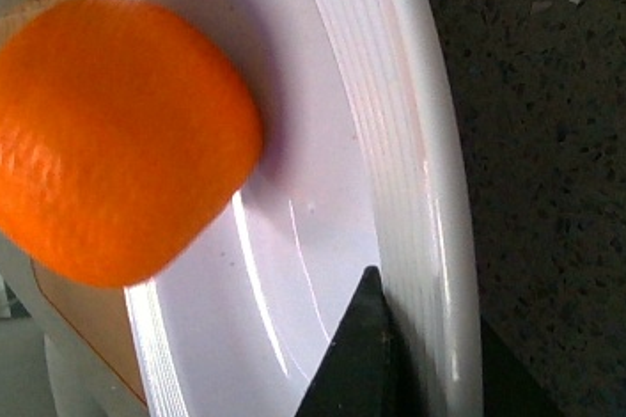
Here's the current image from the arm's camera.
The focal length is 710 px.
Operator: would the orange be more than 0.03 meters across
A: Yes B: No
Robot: A: Yes
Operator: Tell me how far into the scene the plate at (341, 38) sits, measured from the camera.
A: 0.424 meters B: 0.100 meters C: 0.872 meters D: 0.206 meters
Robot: B: 0.100 meters
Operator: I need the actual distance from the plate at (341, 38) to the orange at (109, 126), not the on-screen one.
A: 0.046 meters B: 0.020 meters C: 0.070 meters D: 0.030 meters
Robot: C: 0.070 meters
